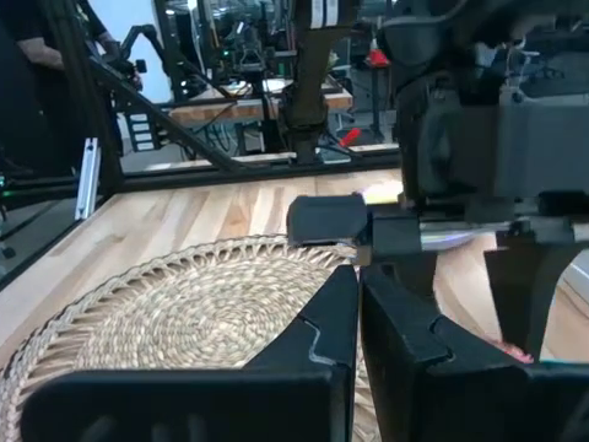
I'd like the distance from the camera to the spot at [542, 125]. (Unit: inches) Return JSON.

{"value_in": 5.0}

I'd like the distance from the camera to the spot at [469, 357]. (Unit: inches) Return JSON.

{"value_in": 2.3}

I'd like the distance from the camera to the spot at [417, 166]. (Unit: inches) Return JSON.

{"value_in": 7.2}

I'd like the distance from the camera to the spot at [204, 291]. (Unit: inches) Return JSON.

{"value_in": 16.4}

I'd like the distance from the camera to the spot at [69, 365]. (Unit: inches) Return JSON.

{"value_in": 13.5}

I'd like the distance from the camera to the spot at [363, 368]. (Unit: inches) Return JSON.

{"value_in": 11.7}

